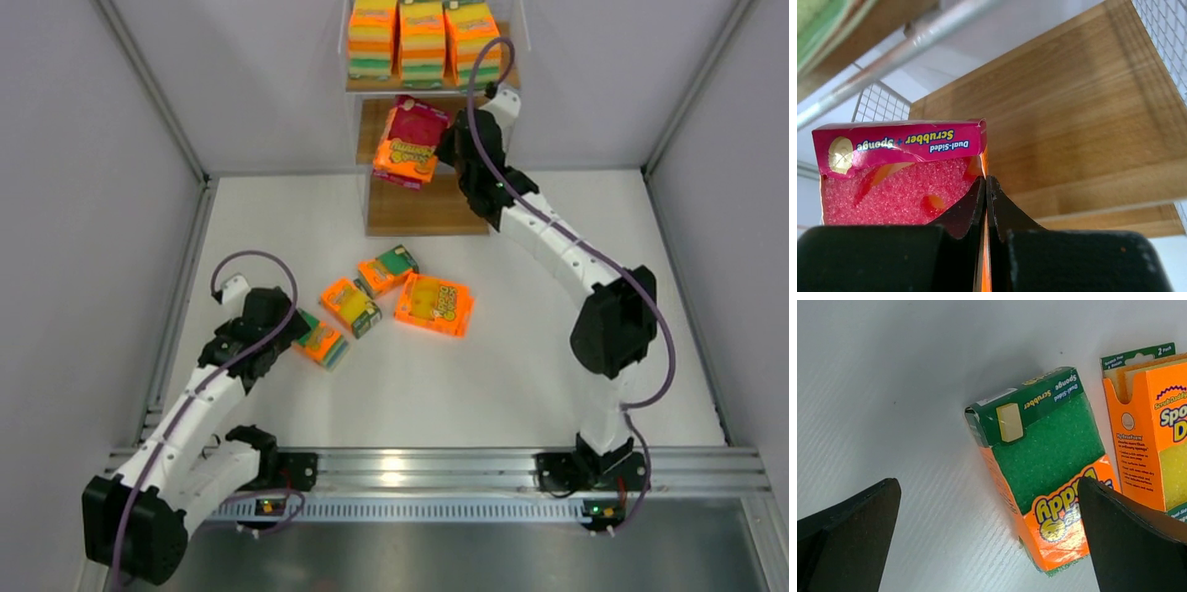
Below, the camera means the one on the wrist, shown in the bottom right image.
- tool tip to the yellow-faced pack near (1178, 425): 6 inches
